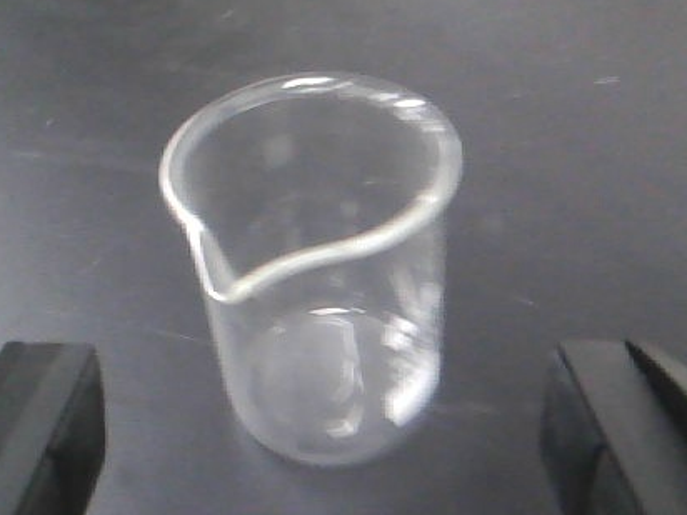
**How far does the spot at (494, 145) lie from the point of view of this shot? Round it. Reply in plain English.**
The spot at (494, 145) is at a depth of 28 centimeters.

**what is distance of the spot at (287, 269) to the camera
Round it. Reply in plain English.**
In this image, the depth of the spot at (287, 269) is roughly 19 centimeters.

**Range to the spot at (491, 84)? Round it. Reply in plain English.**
In this image, the depth of the spot at (491, 84) is roughly 31 centimeters.

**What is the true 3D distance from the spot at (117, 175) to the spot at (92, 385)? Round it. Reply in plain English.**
Going straight from the spot at (117, 175) to the spot at (92, 385) covers 18 centimeters.

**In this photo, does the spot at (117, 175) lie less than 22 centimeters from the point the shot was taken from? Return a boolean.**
False

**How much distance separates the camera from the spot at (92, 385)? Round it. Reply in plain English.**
Seen from the camera, the spot at (92, 385) lies at a depth of 11 centimeters.

